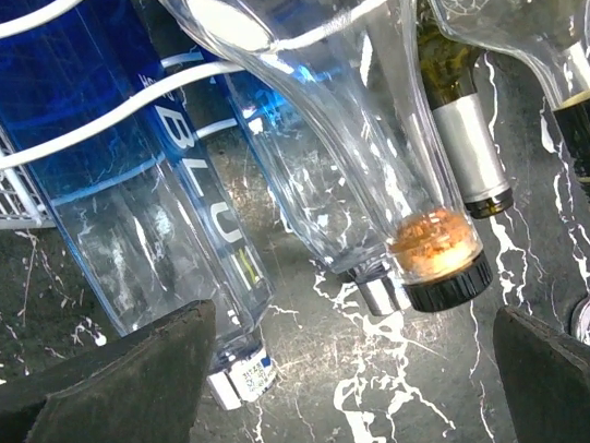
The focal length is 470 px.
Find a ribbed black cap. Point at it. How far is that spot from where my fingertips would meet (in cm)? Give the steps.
Where the fingertips would meet: at (352, 315), depth ≈ 14.9 cm
Ribbed black cap: at (441, 295), depth ≈ 14.4 cm
Forward = object depth - fingertip depth = 14.4 - 14.9 = -0.5 cm
Right of the fingertips ≈ 2.7 cm
Down from the fingertips ≈ -0.7 cm
Straight-line distance = sqrt(forward^2 + right^2 + down^2) = sqrt((-0.5)^2 + 2.7^2 + (-0.7)^2) = 2.8 cm
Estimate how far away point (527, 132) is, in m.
0.330
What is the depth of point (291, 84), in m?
0.138
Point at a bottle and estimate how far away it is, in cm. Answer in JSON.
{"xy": [447, 57], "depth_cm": 24.4}
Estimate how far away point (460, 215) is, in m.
0.148
